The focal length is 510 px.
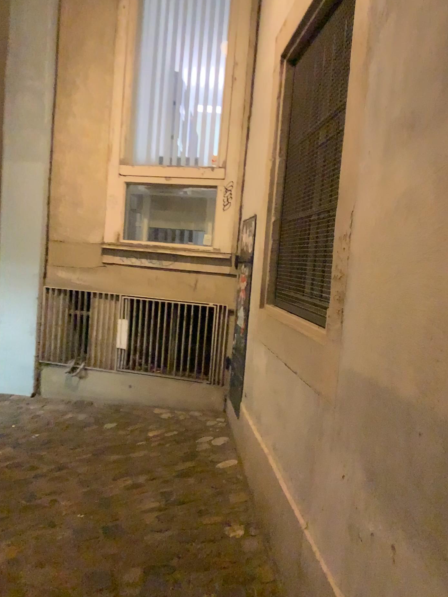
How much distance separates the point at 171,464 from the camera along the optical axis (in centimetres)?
282

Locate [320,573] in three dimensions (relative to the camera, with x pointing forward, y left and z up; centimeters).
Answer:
(145, -27, -78)

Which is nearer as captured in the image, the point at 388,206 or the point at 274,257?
the point at 388,206

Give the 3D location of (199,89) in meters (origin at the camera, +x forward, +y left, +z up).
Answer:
(4.09, 0.19, 1.70)

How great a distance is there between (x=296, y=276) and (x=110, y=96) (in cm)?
246

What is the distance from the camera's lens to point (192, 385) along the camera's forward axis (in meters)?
3.85

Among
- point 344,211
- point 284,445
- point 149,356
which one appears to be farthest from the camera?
point 149,356

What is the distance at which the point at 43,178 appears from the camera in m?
4.01

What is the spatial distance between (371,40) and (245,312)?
1997mm

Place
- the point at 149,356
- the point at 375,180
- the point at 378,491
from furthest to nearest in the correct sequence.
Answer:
the point at 149,356 > the point at 375,180 > the point at 378,491

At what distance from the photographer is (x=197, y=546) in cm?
207

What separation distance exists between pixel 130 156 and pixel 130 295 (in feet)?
3.61

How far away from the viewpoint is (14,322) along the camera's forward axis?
419 cm

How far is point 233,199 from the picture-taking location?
3539mm

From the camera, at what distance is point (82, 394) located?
13.1 feet

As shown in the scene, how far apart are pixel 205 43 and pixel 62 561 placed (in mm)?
3744

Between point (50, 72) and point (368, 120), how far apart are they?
3.40 meters

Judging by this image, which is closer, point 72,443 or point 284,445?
point 284,445

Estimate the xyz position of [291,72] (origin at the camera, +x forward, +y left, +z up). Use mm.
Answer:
(2467, -331, 1107)

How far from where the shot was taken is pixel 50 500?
7.77 feet

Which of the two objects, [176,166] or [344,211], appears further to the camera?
[176,166]

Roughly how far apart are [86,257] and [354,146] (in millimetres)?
2969

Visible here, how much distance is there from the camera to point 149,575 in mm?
1890
